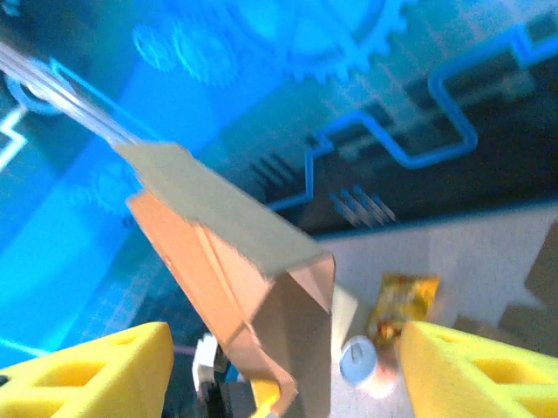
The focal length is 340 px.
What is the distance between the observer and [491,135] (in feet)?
1.598

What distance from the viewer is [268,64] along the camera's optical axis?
1.743 feet

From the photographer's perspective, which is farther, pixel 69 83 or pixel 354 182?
pixel 69 83

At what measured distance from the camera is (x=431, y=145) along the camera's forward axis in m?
0.546

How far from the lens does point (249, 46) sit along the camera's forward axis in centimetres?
51.5

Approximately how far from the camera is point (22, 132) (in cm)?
74.0

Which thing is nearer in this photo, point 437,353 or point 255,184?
point 437,353

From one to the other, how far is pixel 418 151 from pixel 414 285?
22.9 centimetres

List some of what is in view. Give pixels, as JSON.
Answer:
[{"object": "box", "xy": [261, 287]}]

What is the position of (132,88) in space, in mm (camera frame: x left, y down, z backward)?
(309, -259, -706)

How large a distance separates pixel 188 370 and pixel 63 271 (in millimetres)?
389

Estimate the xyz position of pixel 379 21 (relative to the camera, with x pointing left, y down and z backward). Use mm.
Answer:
(-121, -234, -413)

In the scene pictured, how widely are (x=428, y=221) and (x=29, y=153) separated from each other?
86.9 cm

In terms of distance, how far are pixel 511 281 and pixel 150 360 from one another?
57.8 cm

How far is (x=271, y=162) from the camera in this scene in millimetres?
752

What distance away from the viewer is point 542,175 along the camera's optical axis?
512 millimetres

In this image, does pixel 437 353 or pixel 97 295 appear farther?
pixel 97 295

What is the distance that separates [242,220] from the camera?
176mm
